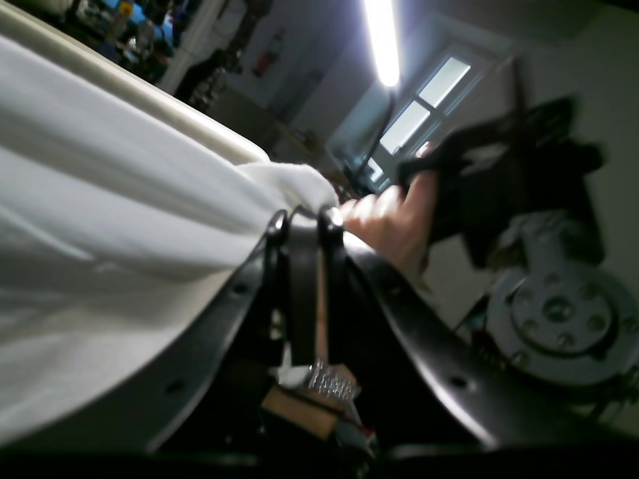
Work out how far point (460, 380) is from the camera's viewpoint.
5.8 cm.
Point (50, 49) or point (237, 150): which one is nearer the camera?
Point (50, 49).
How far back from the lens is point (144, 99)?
60.9 cm.
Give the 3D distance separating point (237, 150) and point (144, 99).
17.5 cm.
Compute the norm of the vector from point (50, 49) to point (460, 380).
71.1 cm.
